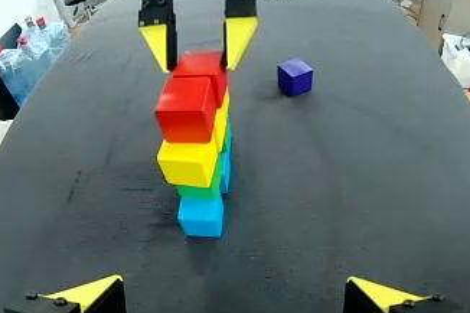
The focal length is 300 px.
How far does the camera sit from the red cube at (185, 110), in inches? 6.9
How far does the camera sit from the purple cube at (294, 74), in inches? 12.7
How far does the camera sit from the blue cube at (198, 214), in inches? 9.1
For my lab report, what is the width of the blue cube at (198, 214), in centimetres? 3.5
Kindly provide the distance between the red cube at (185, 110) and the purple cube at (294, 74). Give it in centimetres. 19.2
